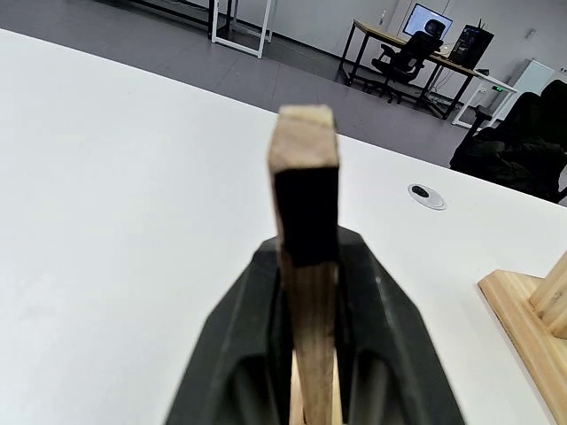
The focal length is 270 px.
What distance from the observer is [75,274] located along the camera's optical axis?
0.643ft

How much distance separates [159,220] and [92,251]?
0.191 feet

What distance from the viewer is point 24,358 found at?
151mm

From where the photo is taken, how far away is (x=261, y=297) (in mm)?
63

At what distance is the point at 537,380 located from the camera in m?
0.23

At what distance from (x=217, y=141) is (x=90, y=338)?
0.29 m

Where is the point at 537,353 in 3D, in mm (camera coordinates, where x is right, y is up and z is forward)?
(216, -113, 235)

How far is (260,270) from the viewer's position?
70mm

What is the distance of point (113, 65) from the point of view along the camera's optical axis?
44.0 cm

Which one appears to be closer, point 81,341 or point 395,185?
point 81,341

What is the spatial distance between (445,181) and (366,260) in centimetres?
51.8

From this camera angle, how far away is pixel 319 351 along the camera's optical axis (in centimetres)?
7.8

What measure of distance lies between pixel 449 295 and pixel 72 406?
1.080 ft

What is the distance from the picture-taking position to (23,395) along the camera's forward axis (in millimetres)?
139

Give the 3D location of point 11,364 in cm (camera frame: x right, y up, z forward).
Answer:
(-15.8, -7.7, 14.7)

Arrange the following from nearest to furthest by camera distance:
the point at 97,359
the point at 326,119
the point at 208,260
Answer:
the point at 326,119 < the point at 97,359 < the point at 208,260

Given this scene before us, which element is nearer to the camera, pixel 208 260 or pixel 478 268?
pixel 208 260
